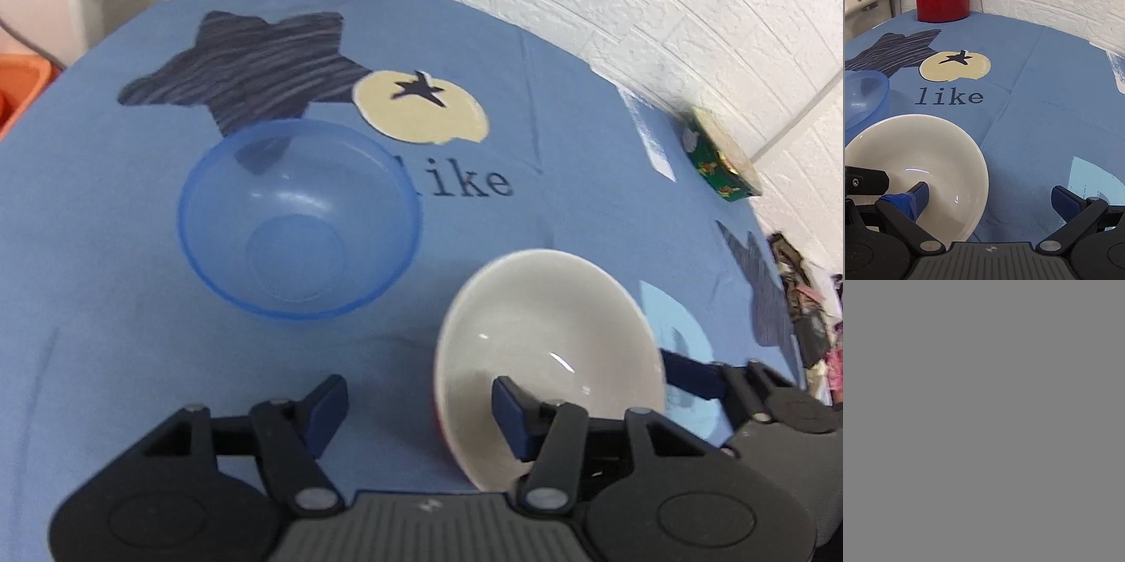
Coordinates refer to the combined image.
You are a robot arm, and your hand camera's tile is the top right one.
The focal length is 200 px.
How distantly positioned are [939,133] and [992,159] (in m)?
0.064

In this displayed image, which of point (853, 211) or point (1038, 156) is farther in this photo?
point (1038, 156)

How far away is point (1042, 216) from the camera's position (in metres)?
0.157

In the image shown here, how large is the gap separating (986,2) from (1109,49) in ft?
1.114

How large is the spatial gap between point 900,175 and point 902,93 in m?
0.129

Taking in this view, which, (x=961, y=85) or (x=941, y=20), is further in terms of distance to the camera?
(x=941, y=20)

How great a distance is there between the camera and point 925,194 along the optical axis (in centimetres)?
13.4

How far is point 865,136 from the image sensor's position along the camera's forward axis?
0.437 feet

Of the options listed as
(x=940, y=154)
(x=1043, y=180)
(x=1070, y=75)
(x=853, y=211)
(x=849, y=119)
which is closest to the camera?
(x=853, y=211)

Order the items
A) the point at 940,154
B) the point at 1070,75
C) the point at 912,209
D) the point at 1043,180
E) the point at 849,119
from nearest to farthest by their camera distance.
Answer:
the point at 912,209, the point at 940,154, the point at 1043,180, the point at 849,119, the point at 1070,75

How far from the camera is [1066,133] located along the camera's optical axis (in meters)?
0.215

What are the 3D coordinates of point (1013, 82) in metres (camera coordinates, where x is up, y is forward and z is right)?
(0.078, 0.268, 0.038)

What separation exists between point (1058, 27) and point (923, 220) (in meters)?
0.499

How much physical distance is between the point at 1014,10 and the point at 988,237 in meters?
0.505

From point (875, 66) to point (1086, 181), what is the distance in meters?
0.340

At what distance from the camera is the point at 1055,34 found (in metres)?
0.403

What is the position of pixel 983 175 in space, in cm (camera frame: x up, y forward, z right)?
(-2.0, 11.8, -0.1)

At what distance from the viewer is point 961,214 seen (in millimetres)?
137

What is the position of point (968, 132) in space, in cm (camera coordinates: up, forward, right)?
(0.8, 20.9, -1.7)

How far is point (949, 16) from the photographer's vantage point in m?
0.410

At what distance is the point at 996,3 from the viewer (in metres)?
0.442

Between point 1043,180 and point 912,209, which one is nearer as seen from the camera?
point 912,209

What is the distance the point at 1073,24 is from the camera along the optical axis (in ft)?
1.320
